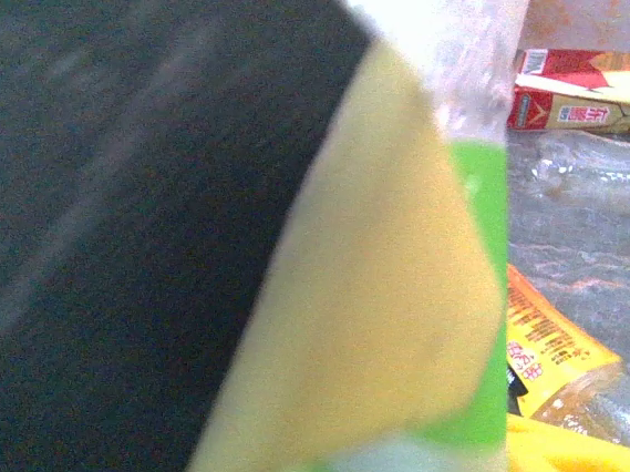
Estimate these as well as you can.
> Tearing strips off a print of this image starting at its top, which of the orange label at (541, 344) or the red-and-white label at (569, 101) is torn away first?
The red-and-white label
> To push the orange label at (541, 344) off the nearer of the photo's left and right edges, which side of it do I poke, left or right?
Left
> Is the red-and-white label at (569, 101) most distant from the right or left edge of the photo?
Left
